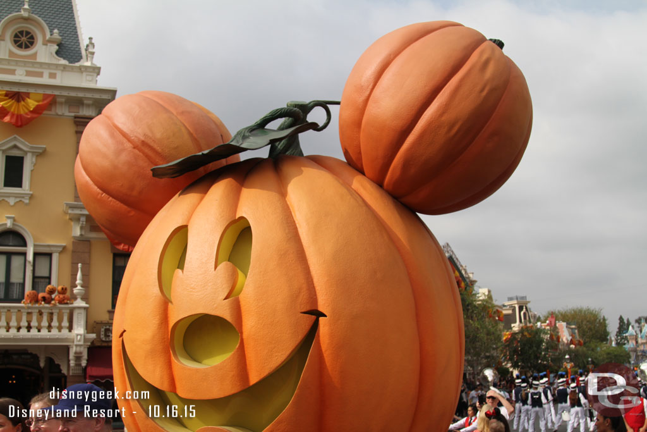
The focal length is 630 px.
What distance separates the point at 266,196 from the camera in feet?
10.5

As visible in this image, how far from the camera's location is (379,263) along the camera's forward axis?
3053 mm

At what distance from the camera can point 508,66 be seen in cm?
335

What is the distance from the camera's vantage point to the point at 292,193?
10.7 feet

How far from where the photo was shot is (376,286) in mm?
2998

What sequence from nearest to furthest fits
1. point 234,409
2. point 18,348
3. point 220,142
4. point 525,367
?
point 234,409
point 220,142
point 18,348
point 525,367

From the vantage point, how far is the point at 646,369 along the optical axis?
17797 mm

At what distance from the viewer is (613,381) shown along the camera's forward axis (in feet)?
27.3

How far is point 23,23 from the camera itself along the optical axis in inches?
646

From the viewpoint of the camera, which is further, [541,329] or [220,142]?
[541,329]

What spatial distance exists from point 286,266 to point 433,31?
61.8 inches

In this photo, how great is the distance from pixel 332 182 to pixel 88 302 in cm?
1372

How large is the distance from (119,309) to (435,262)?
1.77m

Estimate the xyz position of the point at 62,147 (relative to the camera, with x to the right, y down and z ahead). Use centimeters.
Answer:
(-666, -174, 1600)

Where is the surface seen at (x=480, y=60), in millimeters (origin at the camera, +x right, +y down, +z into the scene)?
(812, -804, 3246)

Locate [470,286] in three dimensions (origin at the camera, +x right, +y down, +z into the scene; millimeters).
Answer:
(8126, 3879, 34719)

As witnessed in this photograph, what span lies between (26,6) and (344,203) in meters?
16.3

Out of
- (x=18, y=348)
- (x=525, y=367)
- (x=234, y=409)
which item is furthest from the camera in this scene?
(x=525, y=367)

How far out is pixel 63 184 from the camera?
1591 centimetres

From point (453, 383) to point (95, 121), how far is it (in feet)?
8.76

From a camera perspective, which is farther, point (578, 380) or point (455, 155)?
point (578, 380)

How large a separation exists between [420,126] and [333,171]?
1.99 feet
